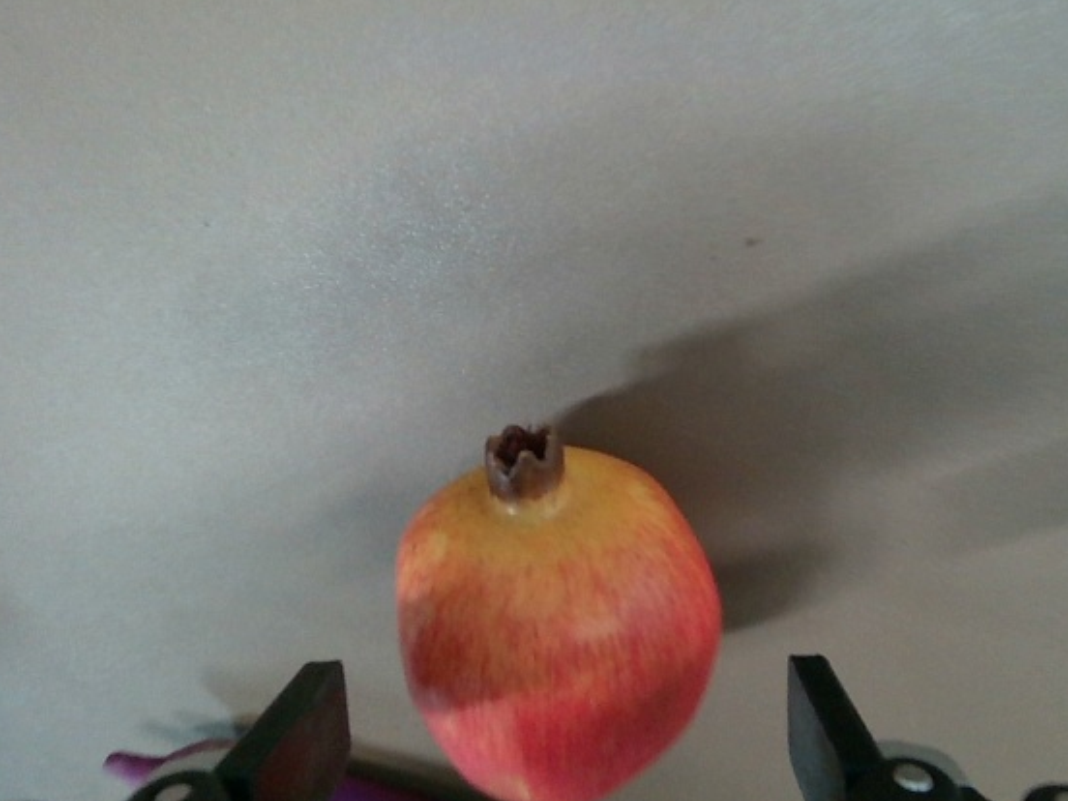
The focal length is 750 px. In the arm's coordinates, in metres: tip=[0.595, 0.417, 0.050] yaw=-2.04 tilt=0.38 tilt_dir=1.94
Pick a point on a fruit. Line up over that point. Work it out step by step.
Fruit: at (554, 618)
Where the gripper would land: (568, 672)
Gap right in the image ≈ 0.002 m
Gap up in the image ≈ 0.027 m
Image right, in the arm's axes = (cos(yaw), sin(yaw)) = (cos(-2.04), sin(-2.04)) = (-0.452, -0.892)
Image up, in the arm's axes = (-sin(yaw), cos(yaw)) = (0.892, -0.452)
Move = gap right × image right + gap up × image up = 0.002 × (-0.452, -0.892) + 0.027 × (0.892, -0.452) = (0.023, -0.014) m
New position = tip + move = (0.595, 0.417) + (0.023, -0.014) = (0.618, 0.403) m
Length of the move = √(0.023² + (-0.014)²) = 0.027 m
Lined up before the move (within 0.02 m)? 0.027 ≥ 0.02, so no
